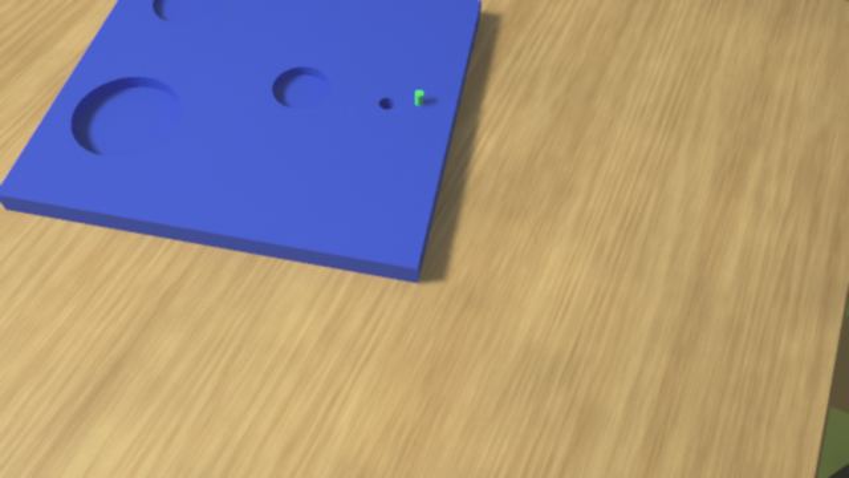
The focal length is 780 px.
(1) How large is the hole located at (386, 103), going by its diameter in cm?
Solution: Approx. 0.8cm.
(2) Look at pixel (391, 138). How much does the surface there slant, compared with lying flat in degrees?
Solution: Approx. 0°.
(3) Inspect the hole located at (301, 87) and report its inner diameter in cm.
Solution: Approx. 2.9cm.
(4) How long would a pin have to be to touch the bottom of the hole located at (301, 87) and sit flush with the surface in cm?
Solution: Approx. 0.6cm.
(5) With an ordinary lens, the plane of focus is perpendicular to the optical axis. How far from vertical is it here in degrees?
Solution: Approx. 56°.
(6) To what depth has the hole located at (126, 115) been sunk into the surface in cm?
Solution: Approx. 0.7cm.
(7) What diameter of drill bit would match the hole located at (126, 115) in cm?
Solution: Approx. 5.2cm.
